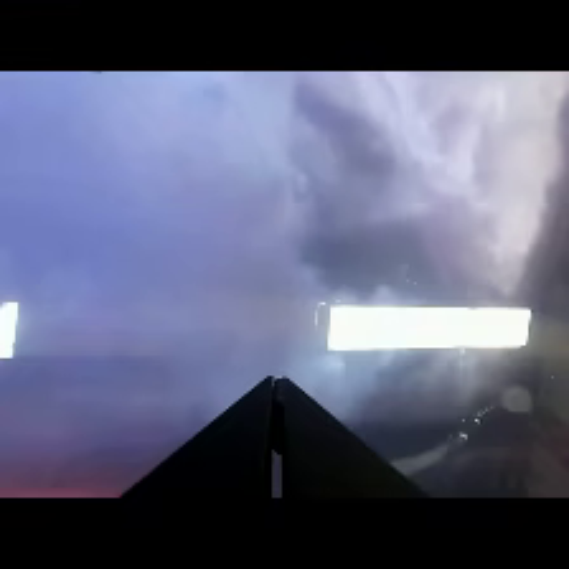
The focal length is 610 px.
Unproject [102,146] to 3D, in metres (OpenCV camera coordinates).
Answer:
(-0.112, -0.103, 0.421)

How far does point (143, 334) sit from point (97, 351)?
0.113 feet

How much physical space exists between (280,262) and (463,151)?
0.570 feet

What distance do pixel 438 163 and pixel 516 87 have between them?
0.10 meters

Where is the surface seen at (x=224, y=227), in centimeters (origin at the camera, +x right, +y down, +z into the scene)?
(-3.1, -5.1, 46.4)

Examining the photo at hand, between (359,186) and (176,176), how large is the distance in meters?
0.14

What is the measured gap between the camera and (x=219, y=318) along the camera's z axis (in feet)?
1.54

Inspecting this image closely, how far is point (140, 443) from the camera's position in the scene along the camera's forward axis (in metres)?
0.45

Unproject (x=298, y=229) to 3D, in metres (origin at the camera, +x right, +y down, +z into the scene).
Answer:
(0.026, -0.051, 0.486)

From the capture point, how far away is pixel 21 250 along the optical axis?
0.40 m

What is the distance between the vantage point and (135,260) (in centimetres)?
44.0

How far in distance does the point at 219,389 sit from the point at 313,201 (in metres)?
0.17

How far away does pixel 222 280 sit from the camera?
46.8 cm

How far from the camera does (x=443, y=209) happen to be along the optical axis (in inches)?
19.38

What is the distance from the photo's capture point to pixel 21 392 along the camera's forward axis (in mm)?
414

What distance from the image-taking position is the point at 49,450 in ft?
1.41

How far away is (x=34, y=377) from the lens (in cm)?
41.7

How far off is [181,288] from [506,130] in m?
0.30
